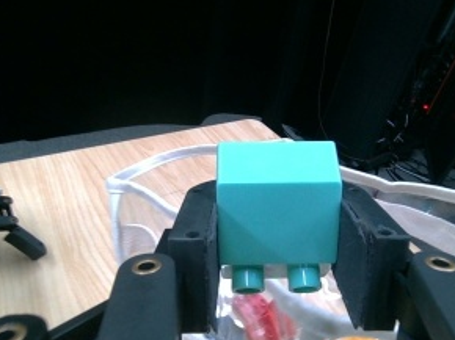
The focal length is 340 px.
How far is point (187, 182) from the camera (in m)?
0.512
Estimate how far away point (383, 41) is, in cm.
143.2
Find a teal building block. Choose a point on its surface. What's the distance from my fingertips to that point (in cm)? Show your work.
Where the fingertips would meet: pixel (272, 203), depth ≈ 11.2 cm
Teal building block: pixel (276, 177), depth ≈ 9.0 cm
Ahead = object depth - fingertip depth = 9.0 - 11.2 = -2.2 cm
Right of the fingertips ≈ -0.1 cm
Down from the fingertips ≈ -0.8 cm
Distance = √(ahead² + right² + down²) = √((-2.2)² + (-0.1)² + (-0.8)²) = 2.3 cm
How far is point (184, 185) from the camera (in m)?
0.506
